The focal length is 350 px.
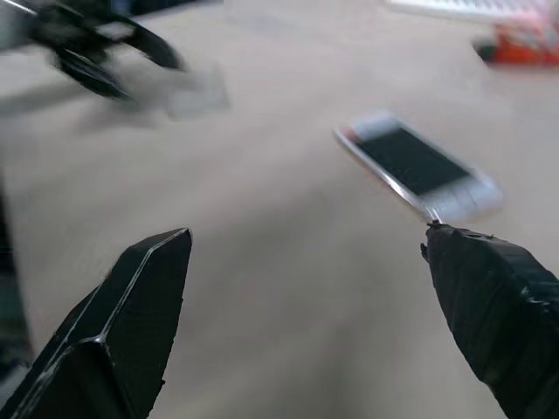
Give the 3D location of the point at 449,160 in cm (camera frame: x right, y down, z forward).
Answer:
(12.0, -3.4, 23.5)

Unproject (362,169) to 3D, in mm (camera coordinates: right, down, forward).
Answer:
(61, -28, 240)

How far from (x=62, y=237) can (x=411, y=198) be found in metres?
0.227

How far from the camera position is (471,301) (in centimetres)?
7.6

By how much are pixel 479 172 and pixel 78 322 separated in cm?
23.9

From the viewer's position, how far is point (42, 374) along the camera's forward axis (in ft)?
0.171

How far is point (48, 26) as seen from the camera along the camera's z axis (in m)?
0.292

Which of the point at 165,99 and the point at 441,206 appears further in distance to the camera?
the point at 165,99

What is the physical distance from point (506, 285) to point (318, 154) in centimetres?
20.3

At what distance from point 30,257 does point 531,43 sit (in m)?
0.455

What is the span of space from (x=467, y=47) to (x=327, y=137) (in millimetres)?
244

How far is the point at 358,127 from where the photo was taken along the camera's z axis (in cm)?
27.8

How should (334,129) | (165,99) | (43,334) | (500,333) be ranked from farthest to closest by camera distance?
1. (165,99)
2. (334,129)
3. (43,334)
4. (500,333)

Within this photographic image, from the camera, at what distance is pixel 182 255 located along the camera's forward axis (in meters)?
0.092

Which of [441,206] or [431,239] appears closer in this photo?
[431,239]

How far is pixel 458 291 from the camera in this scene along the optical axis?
0.082 meters

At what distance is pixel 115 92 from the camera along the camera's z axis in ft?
1.066

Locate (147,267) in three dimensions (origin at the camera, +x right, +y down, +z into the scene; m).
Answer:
(-0.027, 0.012, 0.071)

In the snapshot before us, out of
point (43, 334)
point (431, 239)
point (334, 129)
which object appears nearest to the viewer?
point (431, 239)

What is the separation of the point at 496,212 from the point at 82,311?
212 millimetres

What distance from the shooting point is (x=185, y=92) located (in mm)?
361

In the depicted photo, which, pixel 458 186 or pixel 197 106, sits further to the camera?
pixel 197 106

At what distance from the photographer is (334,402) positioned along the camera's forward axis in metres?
0.119
